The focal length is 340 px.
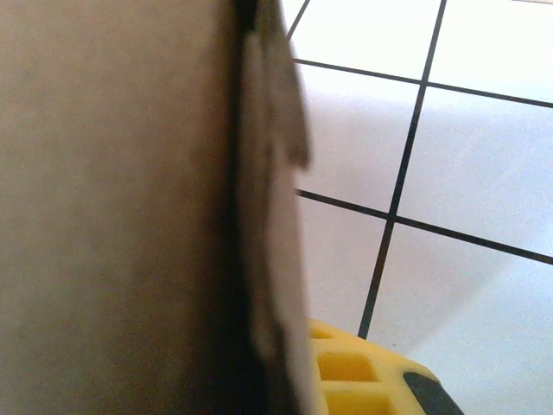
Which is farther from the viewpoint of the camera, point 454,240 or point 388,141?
point 388,141

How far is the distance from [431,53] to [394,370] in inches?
9.00

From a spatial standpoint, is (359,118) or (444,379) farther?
(359,118)

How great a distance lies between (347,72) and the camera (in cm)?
22.7

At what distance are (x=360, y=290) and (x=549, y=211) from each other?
104 mm

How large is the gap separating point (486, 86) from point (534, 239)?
10.3cm

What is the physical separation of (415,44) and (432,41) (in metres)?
0.012

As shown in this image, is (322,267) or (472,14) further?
(472,14)

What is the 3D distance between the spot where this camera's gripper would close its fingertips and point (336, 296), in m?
0.072

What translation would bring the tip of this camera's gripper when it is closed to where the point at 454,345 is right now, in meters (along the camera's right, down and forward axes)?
(0.075, 0.023, 0.053)

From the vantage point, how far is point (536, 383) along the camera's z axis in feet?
0.448

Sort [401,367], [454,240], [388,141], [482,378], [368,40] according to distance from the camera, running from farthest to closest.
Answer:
[368,40] > [388,141] > [454,240] > [482,378] > [401,367]

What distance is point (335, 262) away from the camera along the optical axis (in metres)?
0.168

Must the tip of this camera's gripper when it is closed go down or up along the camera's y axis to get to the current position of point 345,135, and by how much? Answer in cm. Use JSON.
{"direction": "up", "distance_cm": 7.9}

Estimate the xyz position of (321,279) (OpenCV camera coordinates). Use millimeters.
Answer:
(22, 33, 165)

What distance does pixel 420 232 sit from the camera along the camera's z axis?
17.1 cm

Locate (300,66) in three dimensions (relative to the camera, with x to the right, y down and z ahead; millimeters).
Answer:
(17, -100, 234)

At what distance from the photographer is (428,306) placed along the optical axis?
0.154 metres

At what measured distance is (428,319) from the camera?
0.497 feet

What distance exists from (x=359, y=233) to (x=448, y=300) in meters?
0.051

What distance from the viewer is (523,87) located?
0.206m

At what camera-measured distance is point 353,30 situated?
0.806ft

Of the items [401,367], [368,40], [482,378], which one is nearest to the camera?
[401,367]

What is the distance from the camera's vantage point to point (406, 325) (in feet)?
0.496

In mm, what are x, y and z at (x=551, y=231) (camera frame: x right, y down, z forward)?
(134, 10, 164)

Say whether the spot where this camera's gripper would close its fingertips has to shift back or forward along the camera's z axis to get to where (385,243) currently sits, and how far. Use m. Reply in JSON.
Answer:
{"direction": "forward", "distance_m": 0.077}

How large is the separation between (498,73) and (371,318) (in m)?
0.177
